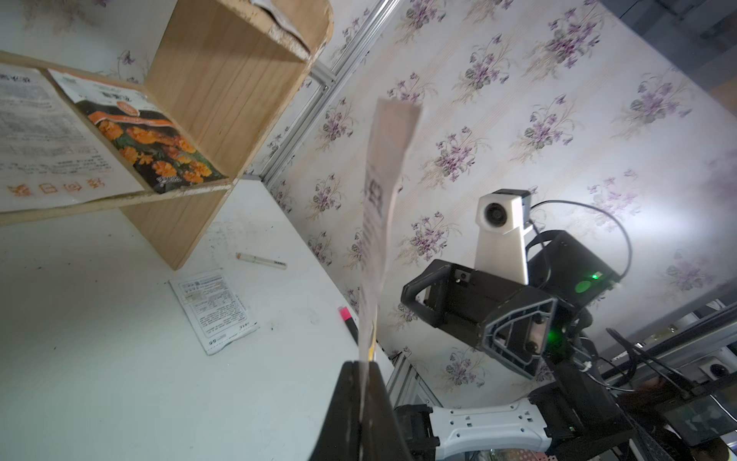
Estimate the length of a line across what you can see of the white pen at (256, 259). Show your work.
True size ≈ 12.6 cm
Opposite edges: (236, 255), (286, 266)
Size in the image = sqrt((286 - 236)^2 + (266 - 255)^2) = 51 px
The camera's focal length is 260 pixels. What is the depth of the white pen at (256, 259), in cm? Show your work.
Distance = focal length * true size / size in the image = 260 * 12.6 / 51 = 64.2 cm
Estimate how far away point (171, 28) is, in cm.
36.9
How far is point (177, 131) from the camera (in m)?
0.380
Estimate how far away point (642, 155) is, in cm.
60.3
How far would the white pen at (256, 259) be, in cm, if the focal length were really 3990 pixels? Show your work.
Distance = focal length * true size / size in the image = 3990 * 12.6 / 51 = 985.8 cm
